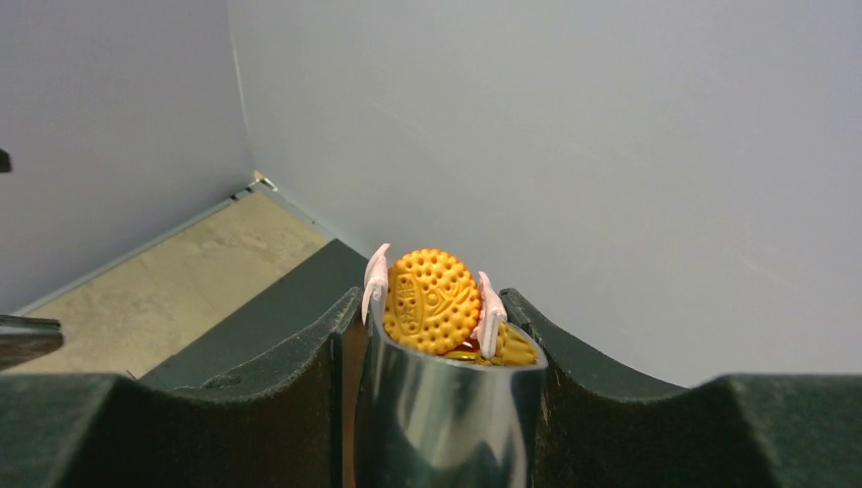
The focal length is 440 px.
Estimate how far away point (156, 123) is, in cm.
58.1
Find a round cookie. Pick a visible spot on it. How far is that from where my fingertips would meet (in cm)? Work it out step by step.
Where the fingertips would meet: pixel (434, 296), depth ≈ 15.0 cm
Round cookie: pixel (432, 299), depth ≈ 12.9 cm
Forward = object depth − fingertip depth = 12.9 − 15.0 = -2.1 cm
Right of the fingertips ≈ 0.0 cm
Down from the fingertips ≈ -0.1 cm
Distance = √(forward² + right² + down²) = √((-2.1)² + 0.0² + (-0.1)²) = 2.1 cm
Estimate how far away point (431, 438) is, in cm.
9.1
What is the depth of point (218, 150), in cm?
68.4
